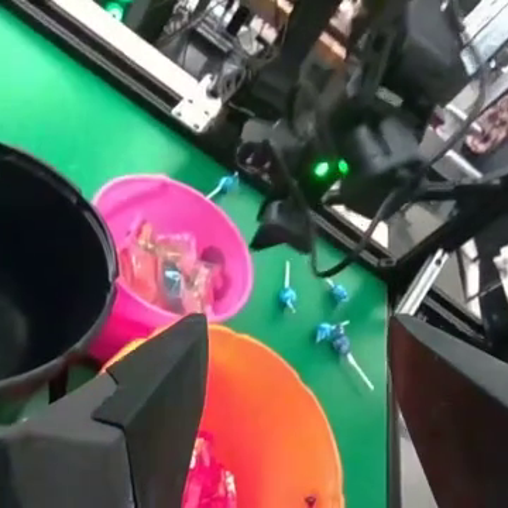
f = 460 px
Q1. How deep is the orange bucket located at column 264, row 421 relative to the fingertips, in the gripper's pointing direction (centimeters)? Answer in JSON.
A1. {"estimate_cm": 18.6}

